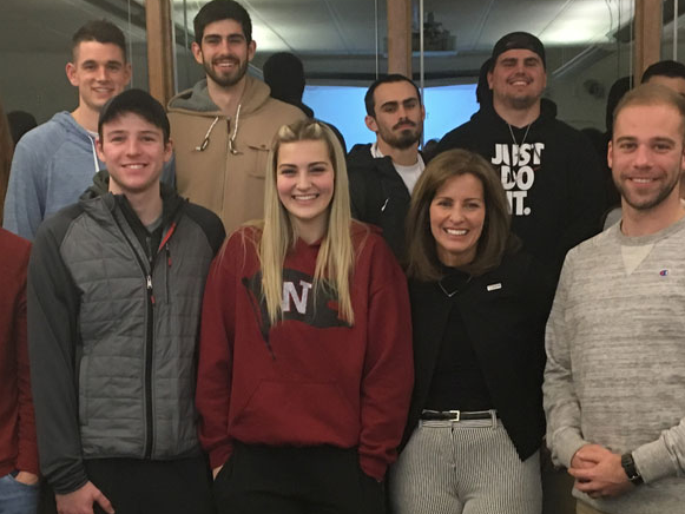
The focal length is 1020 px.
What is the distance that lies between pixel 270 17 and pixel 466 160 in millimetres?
2532

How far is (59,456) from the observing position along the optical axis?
247 centimetres

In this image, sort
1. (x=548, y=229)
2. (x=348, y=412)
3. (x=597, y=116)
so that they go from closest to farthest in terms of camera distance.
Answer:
(x=348, y=412)
(x=548, y=229)
(x=597, y=116)

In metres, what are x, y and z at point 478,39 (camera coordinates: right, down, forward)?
(0.64, -1.04, 4.91)

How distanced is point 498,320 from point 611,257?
1.02ft

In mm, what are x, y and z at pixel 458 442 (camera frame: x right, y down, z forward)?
(282, 455, 2499)

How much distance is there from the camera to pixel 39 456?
250 cm

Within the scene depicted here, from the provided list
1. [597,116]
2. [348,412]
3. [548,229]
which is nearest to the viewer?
[348,412]

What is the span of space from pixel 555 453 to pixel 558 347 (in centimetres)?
26

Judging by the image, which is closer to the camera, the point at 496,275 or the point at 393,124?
the point at 496,275

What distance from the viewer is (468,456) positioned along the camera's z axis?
249cm

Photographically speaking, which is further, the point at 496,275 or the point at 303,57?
the point at 303,57

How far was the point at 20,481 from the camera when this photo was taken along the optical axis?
8.25 ft

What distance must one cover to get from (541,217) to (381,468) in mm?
1444

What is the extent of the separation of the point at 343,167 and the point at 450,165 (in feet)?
0.91

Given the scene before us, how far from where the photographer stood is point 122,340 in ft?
8.33

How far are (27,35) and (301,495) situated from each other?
11.1ft

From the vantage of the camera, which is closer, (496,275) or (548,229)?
(496,275)

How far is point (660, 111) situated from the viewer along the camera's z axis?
2.45 meters

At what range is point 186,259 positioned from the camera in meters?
2.63

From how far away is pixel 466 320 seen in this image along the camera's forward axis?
255cm

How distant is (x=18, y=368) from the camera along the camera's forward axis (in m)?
2.59

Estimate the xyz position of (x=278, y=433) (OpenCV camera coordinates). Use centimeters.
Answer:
(-15, 42, 244)
